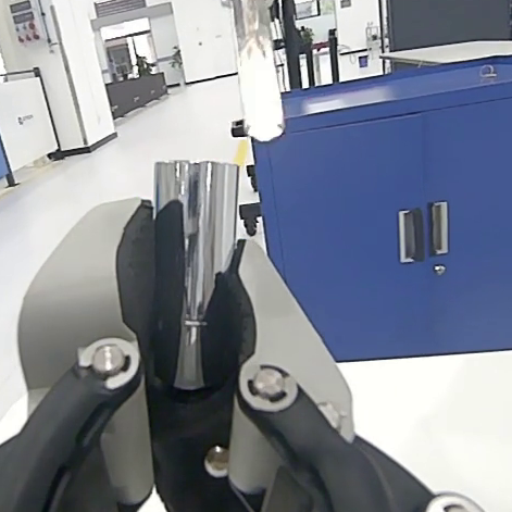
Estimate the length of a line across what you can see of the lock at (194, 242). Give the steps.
Physical size ≈ 4.9 cm
Opposite edges: (189, 388), (197, 161)
Apparent size = √((197 - 189)² + (388 - 161)²) = 227 px
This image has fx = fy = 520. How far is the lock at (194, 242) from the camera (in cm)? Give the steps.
Distance = focal length × physical size / apparent size = 520 × 4.9 / 227 = 11.2 cm
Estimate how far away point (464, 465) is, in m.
0.40
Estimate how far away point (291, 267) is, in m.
1.09
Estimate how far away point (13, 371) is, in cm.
188.3
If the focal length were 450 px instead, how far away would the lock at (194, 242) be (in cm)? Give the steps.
Distance = focal length × physical size / apparent size = 450 × 4.9 / 227 = 9.7 cm
